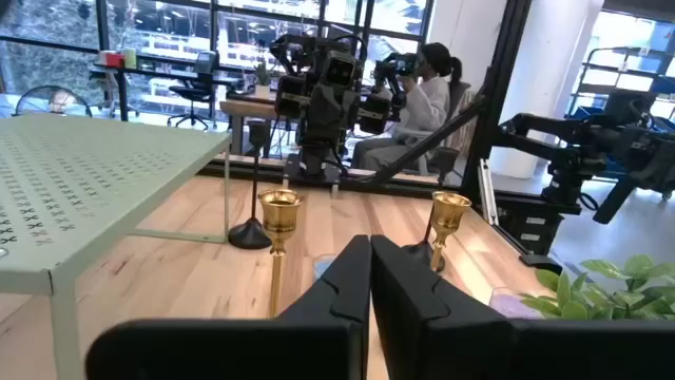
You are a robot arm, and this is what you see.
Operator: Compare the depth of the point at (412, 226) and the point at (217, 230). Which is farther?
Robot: The point at (412, 226) is farther.
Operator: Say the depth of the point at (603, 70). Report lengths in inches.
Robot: Looks like 128 inches.
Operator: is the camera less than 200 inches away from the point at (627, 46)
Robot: yes
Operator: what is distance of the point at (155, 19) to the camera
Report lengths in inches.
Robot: About 124 inches.
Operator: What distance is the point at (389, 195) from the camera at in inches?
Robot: About 31 inches.
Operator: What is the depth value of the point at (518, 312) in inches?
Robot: 14 inches or so.
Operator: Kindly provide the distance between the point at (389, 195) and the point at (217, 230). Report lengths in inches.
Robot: 16 inches or so.
